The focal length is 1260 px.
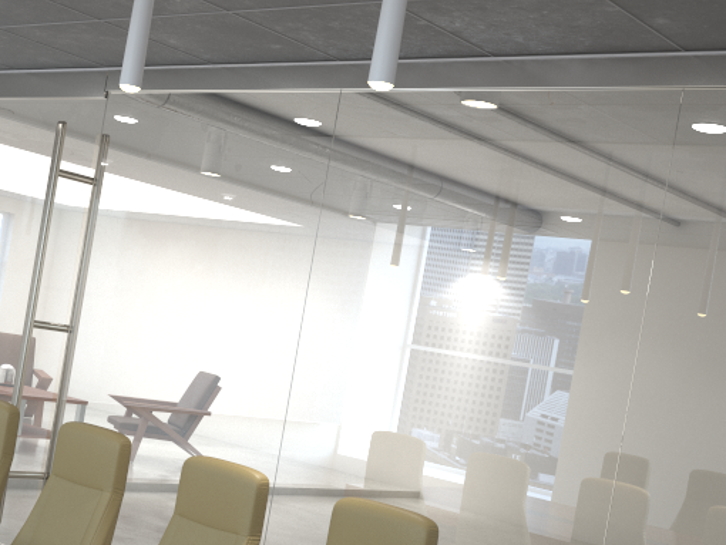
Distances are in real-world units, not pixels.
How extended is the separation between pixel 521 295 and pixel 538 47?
119 centimetres

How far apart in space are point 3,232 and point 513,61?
416cm

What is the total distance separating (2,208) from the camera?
894cm

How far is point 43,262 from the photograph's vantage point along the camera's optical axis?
8.31m

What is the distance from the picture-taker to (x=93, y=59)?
8177 mm

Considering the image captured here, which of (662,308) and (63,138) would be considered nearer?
(662,308)

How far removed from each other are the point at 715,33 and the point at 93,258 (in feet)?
14.2

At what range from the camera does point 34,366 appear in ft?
27.8

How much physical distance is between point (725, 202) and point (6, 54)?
16.3ft

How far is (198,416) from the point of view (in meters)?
7.47

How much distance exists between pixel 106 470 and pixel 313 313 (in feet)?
6.64

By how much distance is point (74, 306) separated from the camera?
27.2 feet

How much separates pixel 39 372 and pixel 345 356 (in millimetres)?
2627

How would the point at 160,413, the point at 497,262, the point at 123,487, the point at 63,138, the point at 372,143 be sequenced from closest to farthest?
1. the point at 123,487
2. the point at 497,262
3. the point at 372,143
4. the point at 160,413
5. the point at 63,138

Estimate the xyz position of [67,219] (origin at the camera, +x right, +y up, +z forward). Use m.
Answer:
(-2.01, 0.36, 8.48)

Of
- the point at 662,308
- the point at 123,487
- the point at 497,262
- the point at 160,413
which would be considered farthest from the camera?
the point at 160,413

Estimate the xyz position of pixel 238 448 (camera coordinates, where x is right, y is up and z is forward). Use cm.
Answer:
(-72, -102, 724)

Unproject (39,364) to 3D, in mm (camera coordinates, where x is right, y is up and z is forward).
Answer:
(-2209, -628, 8443)

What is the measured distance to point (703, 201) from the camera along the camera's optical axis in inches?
229

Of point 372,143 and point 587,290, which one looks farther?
point 372,143

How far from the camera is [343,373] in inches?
270

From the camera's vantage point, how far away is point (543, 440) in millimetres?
6095
